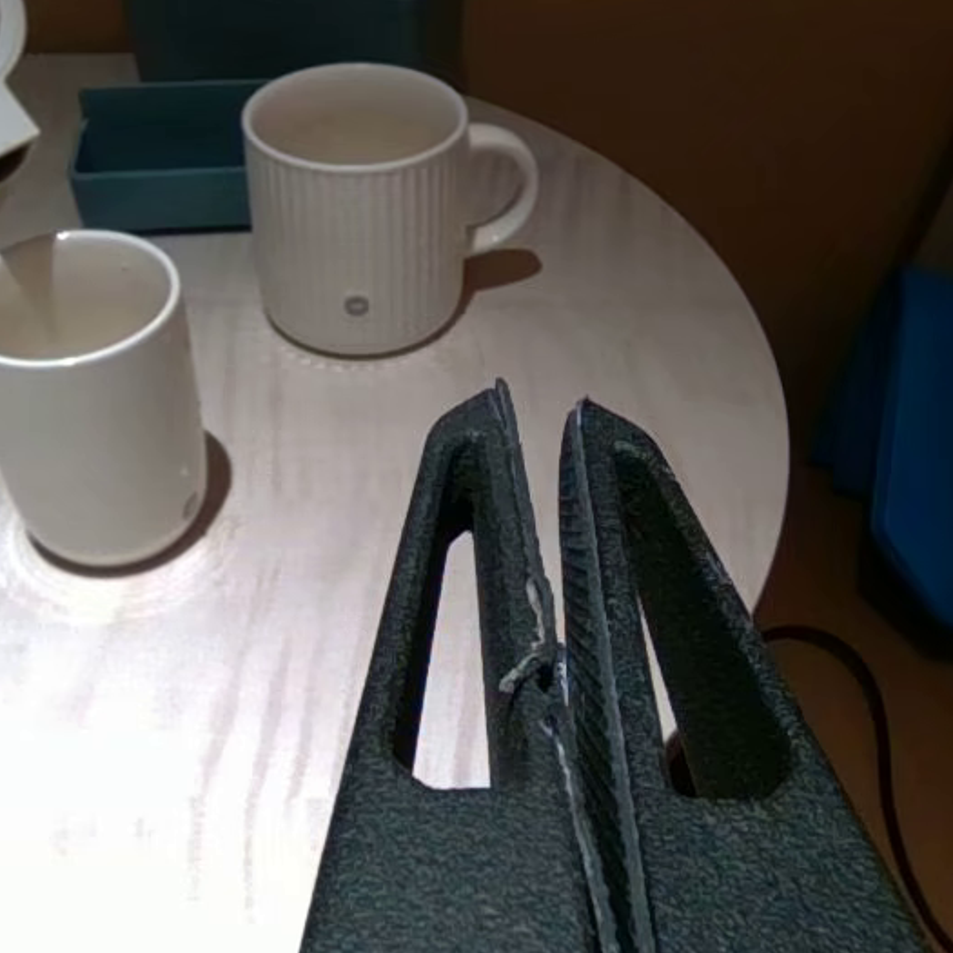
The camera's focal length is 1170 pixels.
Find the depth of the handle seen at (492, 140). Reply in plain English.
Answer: From the viewpoint of this photo, the handle seen at (492, 140) is 47.8 centimeters away.
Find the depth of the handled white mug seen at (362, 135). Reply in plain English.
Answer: From the viewpoint of this photo, the handled white mug seen at (362, 135) is 50.6 centimeters away.
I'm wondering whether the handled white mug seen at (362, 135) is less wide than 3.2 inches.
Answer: No.
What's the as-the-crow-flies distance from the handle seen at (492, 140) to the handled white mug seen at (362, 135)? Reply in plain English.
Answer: The estimated distance from the handled white mug seen at (362, 135) to the handle seen at (492, 140) is 6.4 centimeters.
